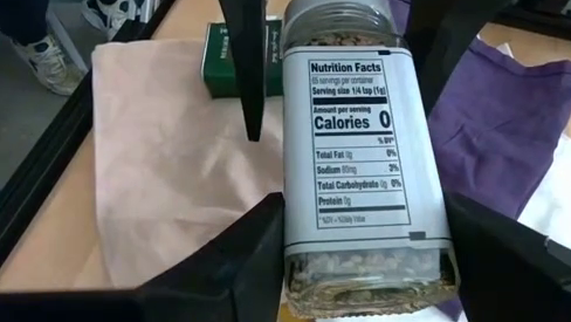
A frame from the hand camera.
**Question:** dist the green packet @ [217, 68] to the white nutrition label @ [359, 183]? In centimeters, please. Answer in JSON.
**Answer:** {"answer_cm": 22.1}

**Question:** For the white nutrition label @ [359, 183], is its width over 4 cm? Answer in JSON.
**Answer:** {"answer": false}

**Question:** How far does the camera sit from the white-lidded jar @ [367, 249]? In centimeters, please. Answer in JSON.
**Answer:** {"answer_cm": 8.7}

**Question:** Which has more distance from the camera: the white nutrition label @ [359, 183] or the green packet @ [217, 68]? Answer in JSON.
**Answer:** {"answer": "green packet"}

